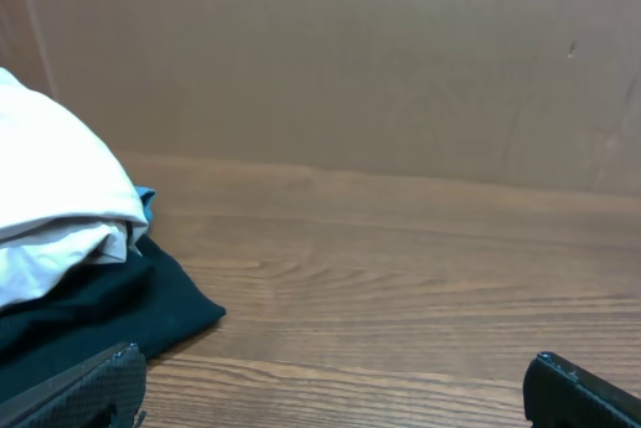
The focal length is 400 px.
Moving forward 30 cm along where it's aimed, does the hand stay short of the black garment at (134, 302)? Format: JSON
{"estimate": false}

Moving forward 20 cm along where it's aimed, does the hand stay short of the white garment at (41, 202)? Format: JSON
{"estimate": false}

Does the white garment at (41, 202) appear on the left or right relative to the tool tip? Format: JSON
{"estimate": "left"}

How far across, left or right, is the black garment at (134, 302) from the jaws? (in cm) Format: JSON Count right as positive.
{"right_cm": -14.8}

